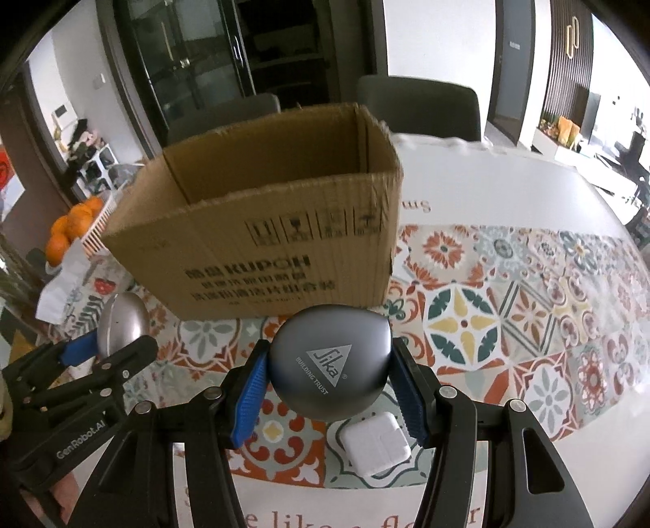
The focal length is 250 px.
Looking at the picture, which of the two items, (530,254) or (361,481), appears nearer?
(361,481)

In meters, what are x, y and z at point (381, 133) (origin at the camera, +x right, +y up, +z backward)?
(0.038, 0.106, -0.156)

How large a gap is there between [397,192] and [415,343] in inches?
5.73

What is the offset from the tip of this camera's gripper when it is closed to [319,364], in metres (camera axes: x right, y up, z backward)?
(-0.005, 0.003, 0.035)

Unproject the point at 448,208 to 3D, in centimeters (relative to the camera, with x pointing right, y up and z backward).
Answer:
(17.1, 10.2, -32.1)

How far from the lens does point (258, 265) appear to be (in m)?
0.177

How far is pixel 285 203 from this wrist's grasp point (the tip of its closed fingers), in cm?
8.3

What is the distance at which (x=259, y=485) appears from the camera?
157 millimetres

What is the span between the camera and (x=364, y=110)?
19.2 cm

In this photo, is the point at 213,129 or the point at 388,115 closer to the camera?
the point at 213,129

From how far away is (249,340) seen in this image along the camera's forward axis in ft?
0.793

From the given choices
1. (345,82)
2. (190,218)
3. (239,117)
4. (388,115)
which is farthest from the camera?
(345,82)

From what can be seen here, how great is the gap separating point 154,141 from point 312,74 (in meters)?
2.054

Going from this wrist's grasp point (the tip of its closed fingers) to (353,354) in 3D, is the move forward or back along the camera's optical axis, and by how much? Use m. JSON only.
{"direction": "back", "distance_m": 0.035}

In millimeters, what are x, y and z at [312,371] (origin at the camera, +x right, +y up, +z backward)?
(-7, -36, -94)

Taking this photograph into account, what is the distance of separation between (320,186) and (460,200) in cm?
29.8

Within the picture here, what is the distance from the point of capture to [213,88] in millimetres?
1028

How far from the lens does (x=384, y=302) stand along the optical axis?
0.795 ft

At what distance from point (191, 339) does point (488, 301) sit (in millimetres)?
333

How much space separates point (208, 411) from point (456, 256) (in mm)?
290

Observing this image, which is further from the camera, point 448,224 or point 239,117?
point 239,117

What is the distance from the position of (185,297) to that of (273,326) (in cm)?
9.4

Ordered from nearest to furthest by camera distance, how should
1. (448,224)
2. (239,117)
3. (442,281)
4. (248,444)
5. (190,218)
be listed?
(190,218) → (248,444) → (442,281) → (448,224) → (239,117)

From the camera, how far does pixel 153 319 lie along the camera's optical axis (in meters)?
0.269

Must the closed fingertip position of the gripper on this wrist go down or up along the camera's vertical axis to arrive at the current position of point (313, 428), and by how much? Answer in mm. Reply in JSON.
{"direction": "down", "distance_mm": 91}

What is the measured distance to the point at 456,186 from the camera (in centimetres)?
35.0

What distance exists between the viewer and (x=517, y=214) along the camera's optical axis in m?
0.305
